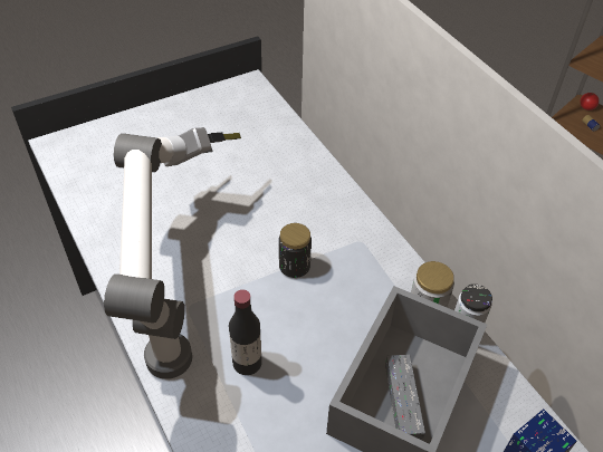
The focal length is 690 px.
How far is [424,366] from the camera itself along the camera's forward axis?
1410 mm

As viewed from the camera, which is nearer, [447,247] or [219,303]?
[219,303]

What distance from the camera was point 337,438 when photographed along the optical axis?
1300 mm

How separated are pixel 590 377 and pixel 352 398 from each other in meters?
0.540

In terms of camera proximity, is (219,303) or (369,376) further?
(219,303)

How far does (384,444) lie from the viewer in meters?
1.227

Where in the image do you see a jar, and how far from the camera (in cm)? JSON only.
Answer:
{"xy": [295, 250], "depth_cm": 148.6}

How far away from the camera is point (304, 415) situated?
133.7 cm

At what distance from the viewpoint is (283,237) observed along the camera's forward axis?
1.488 meters

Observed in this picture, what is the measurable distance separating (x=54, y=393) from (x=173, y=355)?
0.948 metres

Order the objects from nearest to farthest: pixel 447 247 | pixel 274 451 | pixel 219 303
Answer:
pixel 274 451 → pixel 219 303 → pixel 447 247

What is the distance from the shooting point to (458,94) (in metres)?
1.531

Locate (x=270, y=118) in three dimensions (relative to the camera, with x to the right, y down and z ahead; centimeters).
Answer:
(-8.6, -30.0, 193.3)

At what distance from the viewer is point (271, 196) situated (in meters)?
1.730

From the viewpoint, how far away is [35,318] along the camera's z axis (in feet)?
7.559

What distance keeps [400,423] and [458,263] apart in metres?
0.617

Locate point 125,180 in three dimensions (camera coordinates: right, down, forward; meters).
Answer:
(-0.339, -0.088, 1.341)

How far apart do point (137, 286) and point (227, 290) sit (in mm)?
427
